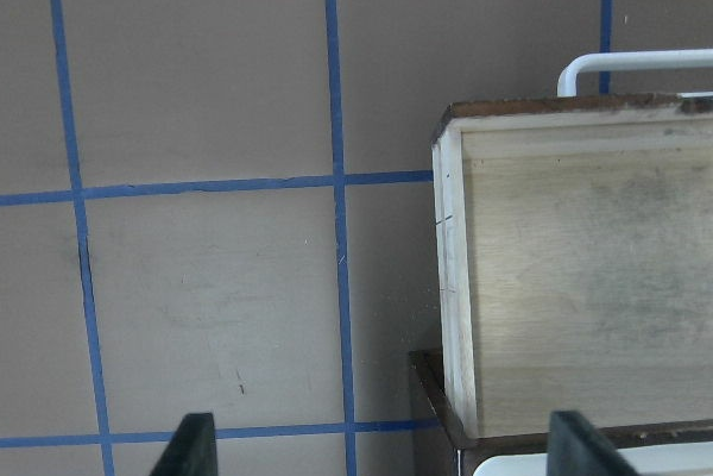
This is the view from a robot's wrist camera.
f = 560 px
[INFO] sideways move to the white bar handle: right: 21 cm
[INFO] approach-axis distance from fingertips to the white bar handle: 24 cm
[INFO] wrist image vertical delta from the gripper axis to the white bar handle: up: 14 cm
